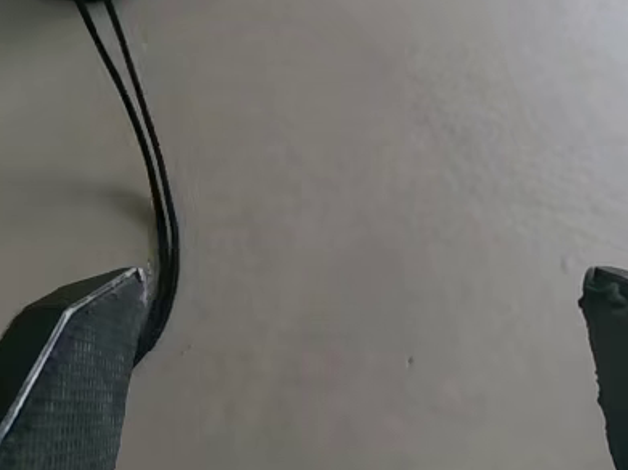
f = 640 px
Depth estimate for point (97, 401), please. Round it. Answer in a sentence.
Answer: Point (97, 401) has a depth from the camera of 3in.
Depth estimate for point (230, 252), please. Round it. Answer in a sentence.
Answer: Point (230, 252) has a depth from the camera of 7in.
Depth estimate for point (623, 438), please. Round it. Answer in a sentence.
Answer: Point (623, 438) has a depth from the camera of 3in.
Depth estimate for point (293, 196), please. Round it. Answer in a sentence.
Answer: Point (293, 196) has a depth from the camera of 7in.
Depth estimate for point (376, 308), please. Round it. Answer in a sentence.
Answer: Point (376, 308) has a depth from the camera of 7in.
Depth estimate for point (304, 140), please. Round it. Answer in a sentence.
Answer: Point (304, 140) has a depth from the camera of 8in.
